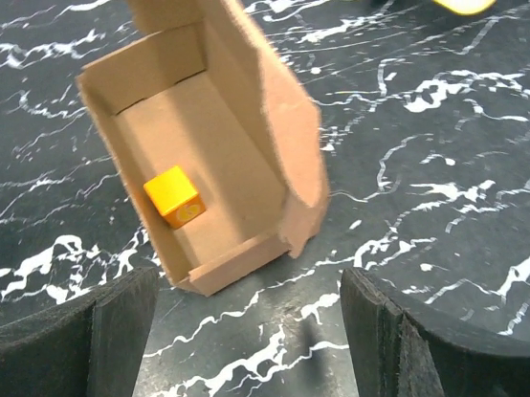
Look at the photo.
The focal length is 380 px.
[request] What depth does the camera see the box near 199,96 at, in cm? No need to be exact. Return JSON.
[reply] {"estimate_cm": 32}
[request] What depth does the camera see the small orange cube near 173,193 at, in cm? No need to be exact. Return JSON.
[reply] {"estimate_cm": 26}
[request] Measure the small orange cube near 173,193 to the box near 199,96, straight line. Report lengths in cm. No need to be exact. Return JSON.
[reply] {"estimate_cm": 11}
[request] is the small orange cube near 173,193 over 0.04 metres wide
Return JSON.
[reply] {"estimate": false}
